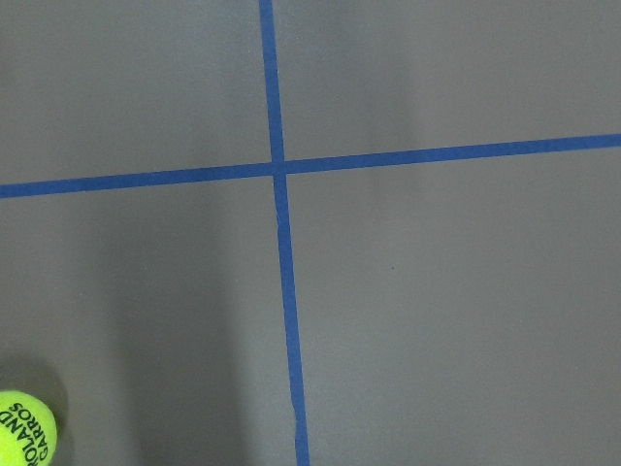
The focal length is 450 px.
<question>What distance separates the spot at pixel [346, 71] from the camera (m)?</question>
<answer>The camera is 0.34 m from the spot at pixel [346, 71].</answer>
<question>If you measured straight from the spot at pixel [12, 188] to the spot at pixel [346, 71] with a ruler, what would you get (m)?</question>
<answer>About 0.27 m apart.</answer>
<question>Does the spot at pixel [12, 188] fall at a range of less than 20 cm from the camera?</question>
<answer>No</answer>
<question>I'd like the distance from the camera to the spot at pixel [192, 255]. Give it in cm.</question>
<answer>Its depth is about 34 cm.</answer>
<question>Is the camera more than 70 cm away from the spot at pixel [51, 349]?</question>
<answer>No</answer>
